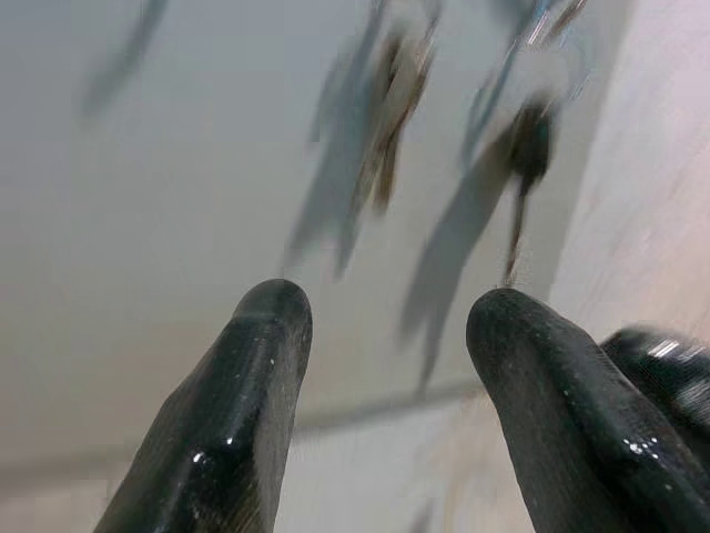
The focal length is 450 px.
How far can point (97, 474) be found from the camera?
0.481 ft

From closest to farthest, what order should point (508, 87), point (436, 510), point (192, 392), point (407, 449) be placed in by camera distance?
1. point (192, 392)
2. point (508, 87)
3. point (407, 449)
4. point (436, 510)

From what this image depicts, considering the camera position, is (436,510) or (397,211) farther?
(436,510)

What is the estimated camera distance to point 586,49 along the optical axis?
0.613ft

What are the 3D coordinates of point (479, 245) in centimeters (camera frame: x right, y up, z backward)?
(5.1, 0.8, -19.2)

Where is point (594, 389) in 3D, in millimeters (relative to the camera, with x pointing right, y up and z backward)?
(33, -17, -63)

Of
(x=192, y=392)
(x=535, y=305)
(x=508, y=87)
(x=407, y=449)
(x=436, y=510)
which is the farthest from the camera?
(x=436, y=510)

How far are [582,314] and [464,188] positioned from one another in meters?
0.131

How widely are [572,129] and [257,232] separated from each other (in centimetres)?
14.5

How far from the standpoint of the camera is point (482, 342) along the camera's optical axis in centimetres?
9.7

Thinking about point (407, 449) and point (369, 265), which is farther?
point (407, 449)

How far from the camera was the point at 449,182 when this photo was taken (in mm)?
174

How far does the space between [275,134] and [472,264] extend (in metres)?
0.100

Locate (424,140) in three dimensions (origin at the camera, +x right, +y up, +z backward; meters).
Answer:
(0.023, 0.044, -0.162)

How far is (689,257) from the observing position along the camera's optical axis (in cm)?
30.3

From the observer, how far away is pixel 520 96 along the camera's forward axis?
6.94 inches

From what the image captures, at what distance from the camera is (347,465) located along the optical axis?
0.204m

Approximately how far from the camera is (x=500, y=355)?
88 mm

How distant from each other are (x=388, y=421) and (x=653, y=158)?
0.199m

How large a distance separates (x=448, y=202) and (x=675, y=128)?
0.162 meters

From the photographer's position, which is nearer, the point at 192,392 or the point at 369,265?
the point at 192,392

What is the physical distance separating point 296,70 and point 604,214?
0.594 ft

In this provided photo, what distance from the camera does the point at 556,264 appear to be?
0.737 ft
